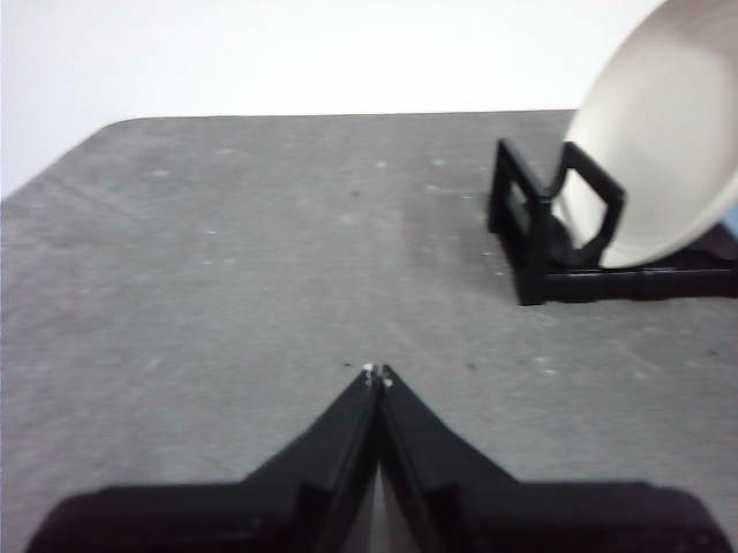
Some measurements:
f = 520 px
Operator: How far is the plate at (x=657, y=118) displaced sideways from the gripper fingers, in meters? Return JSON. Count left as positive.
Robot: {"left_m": -0.205}
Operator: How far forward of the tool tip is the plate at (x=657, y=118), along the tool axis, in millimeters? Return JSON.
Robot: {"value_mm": 300}
